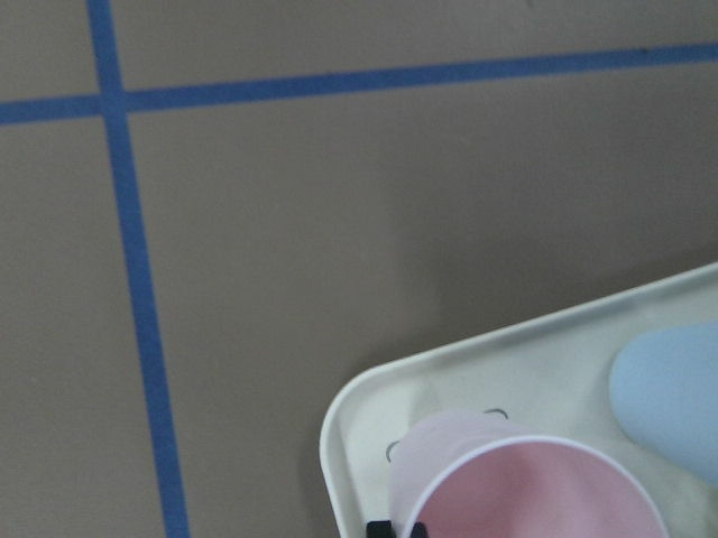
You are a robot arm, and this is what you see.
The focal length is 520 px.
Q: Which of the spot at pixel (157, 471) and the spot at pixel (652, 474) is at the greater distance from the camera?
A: the spot at pixel (652, 474)
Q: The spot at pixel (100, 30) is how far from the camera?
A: 0.231 metres
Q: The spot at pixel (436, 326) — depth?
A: 0.246 metres
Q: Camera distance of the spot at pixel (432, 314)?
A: 0.247 metres
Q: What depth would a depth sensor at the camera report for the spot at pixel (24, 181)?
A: 0.222 metres
